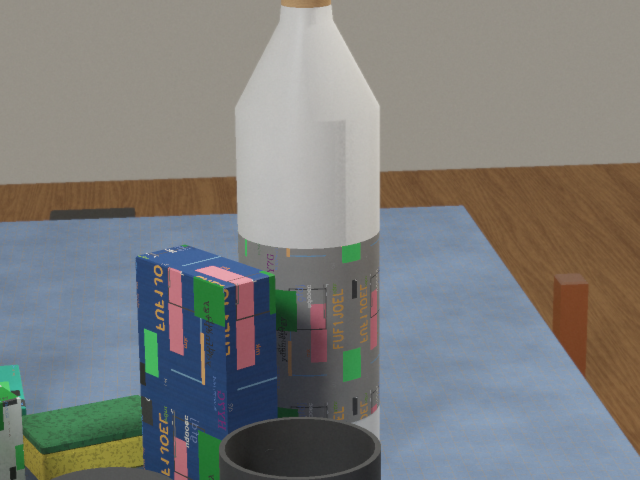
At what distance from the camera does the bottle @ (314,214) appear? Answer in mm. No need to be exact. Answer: 1066
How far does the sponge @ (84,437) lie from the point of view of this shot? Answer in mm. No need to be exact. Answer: 1125
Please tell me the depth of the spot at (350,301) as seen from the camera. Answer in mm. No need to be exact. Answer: 1089
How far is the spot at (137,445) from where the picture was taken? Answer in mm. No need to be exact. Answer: 1142
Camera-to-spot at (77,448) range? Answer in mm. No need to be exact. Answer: 1124
